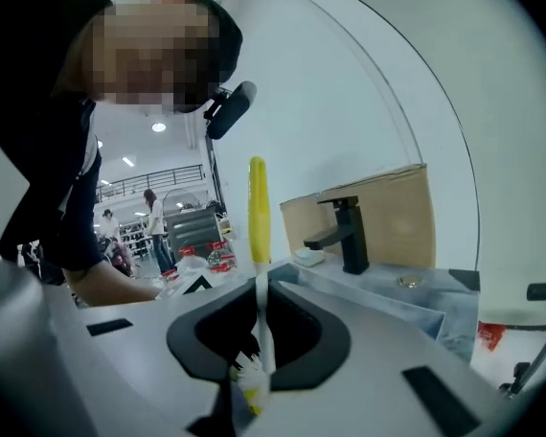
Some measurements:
[INFO] pixel column 357, row 255 depth estimate: 30 centimeters.
[INFO] black faucet in view: YES.
